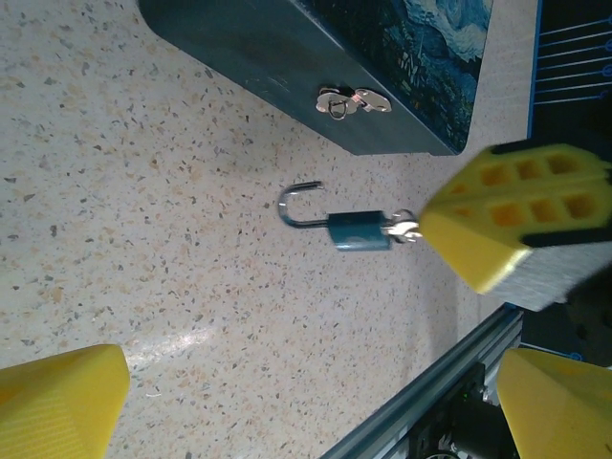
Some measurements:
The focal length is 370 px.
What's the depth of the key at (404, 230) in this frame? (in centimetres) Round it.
Approximately 15 cm.
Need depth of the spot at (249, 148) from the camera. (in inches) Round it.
8 in from the camera.
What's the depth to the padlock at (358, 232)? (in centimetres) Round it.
Depth: 16 cm.
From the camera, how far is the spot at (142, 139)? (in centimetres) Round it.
It's about 16 cm away.
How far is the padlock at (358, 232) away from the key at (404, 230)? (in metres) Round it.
I'd say 0.02 m.
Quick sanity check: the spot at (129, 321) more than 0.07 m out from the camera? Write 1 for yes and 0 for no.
1
